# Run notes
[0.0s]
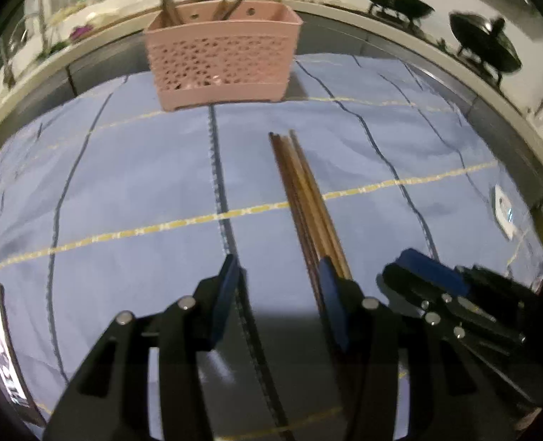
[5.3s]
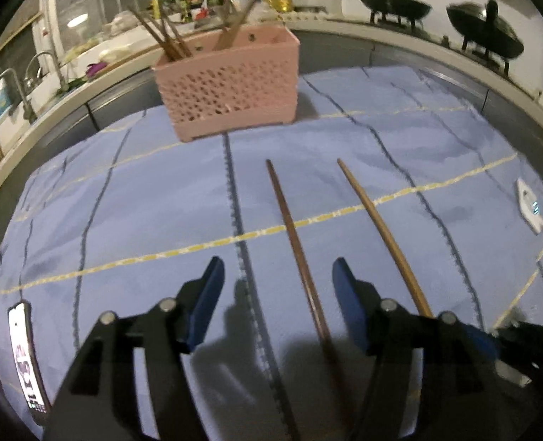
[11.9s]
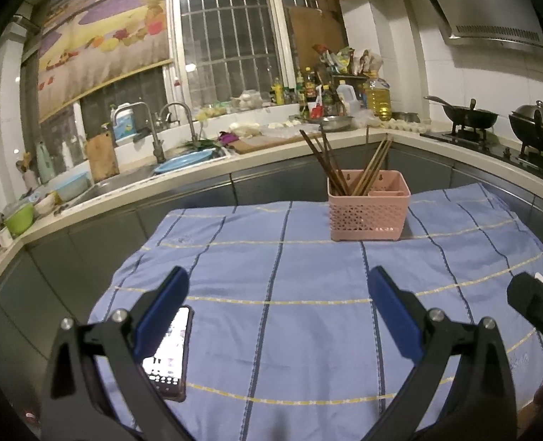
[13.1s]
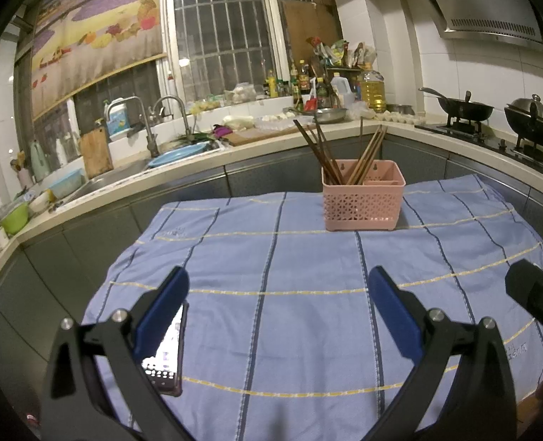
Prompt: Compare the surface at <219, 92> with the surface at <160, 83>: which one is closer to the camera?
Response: Should be the surface at <160, 83>.

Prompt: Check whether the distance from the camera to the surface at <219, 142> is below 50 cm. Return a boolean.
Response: False

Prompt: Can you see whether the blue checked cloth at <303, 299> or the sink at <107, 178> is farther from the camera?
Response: I think the sink.

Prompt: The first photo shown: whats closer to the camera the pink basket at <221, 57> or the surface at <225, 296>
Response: Pretty sure it's the surface at <225, 296>.

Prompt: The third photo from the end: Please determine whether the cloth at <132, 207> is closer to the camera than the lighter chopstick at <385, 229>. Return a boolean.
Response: False

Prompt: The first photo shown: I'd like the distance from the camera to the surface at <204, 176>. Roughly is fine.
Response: The surface at <204, 176> sits about 17 cm away.

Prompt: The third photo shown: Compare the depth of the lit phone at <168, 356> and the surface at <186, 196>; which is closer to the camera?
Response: Pretty sure it's the lit phone at <168, 356>.

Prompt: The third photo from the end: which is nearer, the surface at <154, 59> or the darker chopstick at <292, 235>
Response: The darker chopstick at <292, 235> is nearer the lens.

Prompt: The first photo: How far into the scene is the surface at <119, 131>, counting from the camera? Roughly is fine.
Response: About 19 cm from the camera.

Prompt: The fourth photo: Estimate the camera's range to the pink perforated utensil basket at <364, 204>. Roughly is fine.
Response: The depth is 39 cm.

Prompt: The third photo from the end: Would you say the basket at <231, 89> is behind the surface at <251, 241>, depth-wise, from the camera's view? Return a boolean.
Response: True

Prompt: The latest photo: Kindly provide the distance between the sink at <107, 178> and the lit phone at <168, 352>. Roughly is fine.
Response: Roughly 99 cm.

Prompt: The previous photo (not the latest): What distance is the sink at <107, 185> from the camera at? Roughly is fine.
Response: 88 cm from the camera.

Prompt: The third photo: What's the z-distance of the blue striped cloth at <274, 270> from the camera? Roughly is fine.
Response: I'd estimate 39 cm.

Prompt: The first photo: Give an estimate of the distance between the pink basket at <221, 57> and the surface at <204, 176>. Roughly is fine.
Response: That's roughly 13 cm.

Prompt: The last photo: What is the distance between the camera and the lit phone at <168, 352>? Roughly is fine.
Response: 25 cm.

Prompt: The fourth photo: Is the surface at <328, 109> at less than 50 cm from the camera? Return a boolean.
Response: False

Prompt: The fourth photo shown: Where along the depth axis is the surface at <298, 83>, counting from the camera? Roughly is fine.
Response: 120 cm or so.

